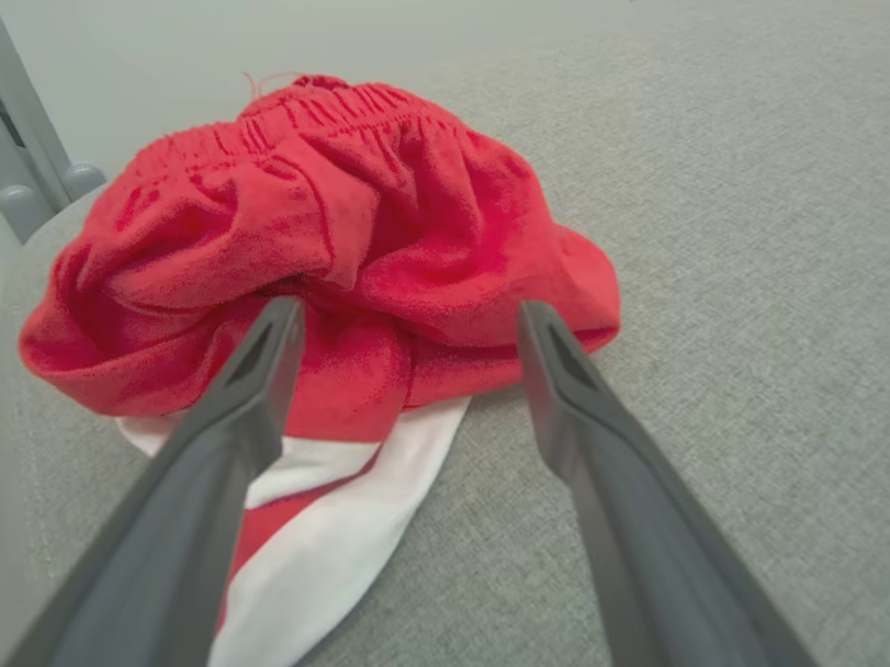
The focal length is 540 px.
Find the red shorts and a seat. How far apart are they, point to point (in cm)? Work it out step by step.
Red shorts: pixel (345, 206), depth ≈ 13.8 cm
Seat: pixel (785, 206), depth ≈ 22.7 cm
Offset in the image plane ≈ 18.1 cm
Depth offset = 22.7 − 13.8 = 8.9 cm
Straight-line distance = √(offset in the image plane² + depth offset²) = √(18.1² + 8.9²) = 20.2 cm
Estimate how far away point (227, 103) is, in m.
0.669
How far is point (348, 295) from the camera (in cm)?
15.1
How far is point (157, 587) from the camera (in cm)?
5.7
